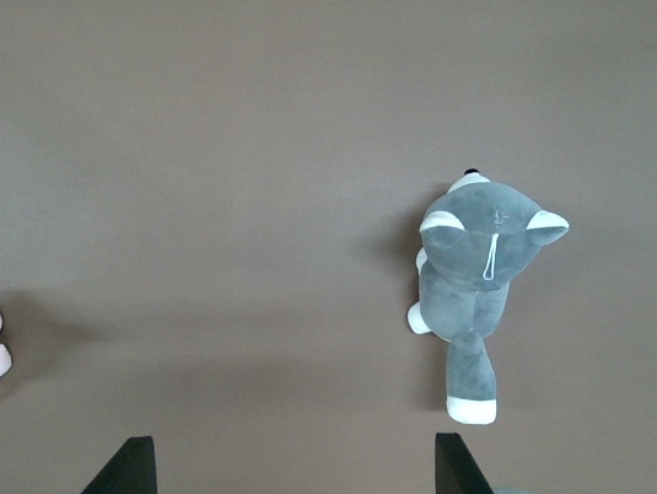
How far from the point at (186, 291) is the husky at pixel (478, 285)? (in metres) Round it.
0.36 m
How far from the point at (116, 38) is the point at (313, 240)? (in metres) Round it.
0.36 m
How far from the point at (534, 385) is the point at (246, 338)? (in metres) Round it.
0.38 m
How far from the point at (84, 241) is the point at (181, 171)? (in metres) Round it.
0.16 m
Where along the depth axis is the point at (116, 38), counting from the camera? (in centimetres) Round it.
61 cm
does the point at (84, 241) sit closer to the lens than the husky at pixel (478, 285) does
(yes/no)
no
